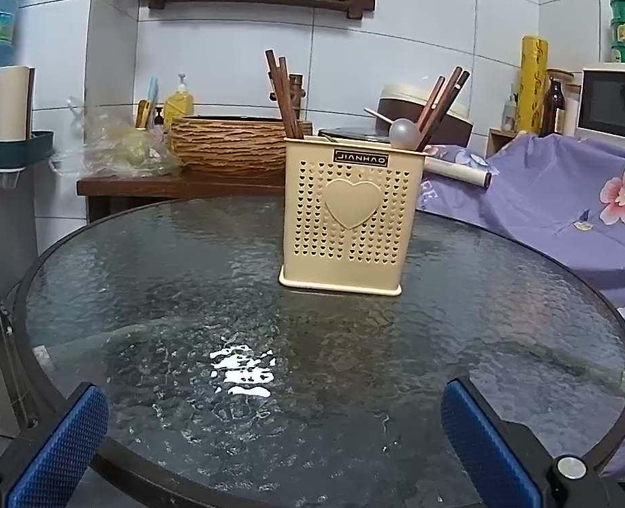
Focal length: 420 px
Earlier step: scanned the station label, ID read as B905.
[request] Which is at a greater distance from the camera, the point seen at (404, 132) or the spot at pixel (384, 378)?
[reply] The point seen at (404, 132)
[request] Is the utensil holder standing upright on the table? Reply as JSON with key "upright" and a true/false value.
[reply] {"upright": true}
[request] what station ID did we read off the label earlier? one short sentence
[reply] The station ID was B905.
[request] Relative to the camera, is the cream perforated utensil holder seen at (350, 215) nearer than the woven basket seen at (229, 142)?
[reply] Yes
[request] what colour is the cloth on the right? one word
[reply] Purple
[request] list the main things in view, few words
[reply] utensil holder, chopsticks, glass table, woven basket, purple cloth, microwave
